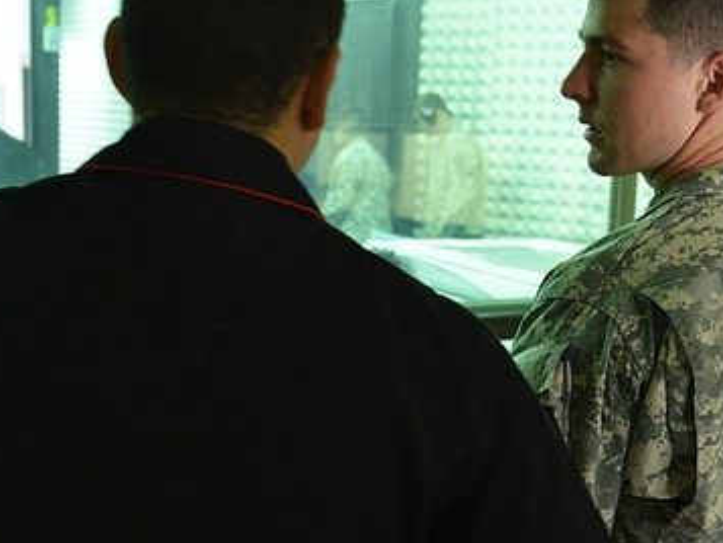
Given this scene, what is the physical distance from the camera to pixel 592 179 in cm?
365

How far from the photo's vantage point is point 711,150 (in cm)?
137

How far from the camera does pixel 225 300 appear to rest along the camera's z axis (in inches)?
34.9

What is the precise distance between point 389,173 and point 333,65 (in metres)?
2.57

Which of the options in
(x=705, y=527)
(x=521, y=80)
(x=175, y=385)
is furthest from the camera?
(x=521, y=80)

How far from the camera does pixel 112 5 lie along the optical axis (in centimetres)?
315

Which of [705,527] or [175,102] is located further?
[705,527]

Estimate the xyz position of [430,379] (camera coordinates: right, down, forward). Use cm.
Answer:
(4, 7, 90)

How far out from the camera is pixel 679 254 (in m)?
1.29

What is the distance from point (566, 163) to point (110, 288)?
113 inches

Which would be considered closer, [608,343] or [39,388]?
[39,388]

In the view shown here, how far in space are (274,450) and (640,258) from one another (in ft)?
1.77

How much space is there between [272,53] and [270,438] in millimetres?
260

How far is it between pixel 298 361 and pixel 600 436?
473mm

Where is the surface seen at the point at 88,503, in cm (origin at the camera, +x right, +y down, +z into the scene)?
(-17, 14, 87)

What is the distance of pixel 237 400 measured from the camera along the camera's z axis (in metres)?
0.88

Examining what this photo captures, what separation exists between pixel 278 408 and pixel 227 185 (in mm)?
151

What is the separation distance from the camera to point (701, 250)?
129 cm

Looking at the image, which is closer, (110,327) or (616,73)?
(110,327)

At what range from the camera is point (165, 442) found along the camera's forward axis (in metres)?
0.87

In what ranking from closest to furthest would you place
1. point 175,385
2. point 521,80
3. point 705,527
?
point 175,385 → point 705,527 → point 521,80

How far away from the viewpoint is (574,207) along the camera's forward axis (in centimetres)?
368

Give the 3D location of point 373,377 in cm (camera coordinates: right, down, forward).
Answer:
(1, 7, 89)
